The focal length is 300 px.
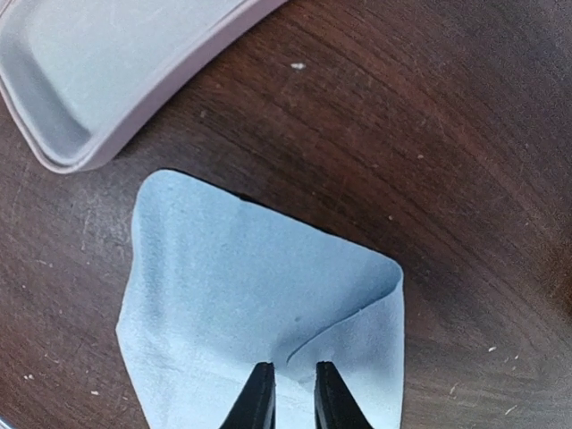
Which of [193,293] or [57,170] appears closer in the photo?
[57,170]

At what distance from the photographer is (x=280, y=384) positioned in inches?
3.95

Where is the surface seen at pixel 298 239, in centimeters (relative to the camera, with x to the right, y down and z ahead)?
(0.2, 0.8, 8.6)

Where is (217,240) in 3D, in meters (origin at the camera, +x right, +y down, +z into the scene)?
(-0.021, 0.008, 0.087)

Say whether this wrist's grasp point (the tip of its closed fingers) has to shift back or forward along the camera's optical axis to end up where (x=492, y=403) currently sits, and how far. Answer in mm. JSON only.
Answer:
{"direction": "forward", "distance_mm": 19}

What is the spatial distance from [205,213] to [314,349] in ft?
0.189

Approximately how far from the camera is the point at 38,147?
0.062 meters

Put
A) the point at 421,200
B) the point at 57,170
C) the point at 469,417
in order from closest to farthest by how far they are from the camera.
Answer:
the point at 57,170 → the point at 421,200 → the point at 469,417

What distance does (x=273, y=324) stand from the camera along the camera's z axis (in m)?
0.094

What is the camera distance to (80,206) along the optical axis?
3.30 inches

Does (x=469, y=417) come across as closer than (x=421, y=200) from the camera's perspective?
No

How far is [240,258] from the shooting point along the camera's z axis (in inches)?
3.46

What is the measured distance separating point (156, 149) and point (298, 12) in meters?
0.055

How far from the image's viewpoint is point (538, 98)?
0.246 feet

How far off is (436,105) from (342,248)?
0.050 metres

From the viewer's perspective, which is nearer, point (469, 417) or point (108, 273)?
point (108, 273)

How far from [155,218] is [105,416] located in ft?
0.395

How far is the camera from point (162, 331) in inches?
3.71

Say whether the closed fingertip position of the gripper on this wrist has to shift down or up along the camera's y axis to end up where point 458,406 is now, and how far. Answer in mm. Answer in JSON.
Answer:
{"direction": "down", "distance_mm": 38}

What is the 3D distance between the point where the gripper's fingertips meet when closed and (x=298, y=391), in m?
0.017

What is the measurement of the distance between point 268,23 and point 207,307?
8.7 cm

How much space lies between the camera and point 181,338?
96 mm

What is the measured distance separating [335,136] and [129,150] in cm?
6.0

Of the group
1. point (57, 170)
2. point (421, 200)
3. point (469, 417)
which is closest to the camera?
point (57, 170)

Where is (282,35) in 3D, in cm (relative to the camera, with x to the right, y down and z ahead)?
(-0.2, -4.8, 7.2)

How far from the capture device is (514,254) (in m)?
0.089

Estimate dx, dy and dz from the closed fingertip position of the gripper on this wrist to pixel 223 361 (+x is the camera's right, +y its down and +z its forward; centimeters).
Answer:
(-2.6, -0.1, 0.6)
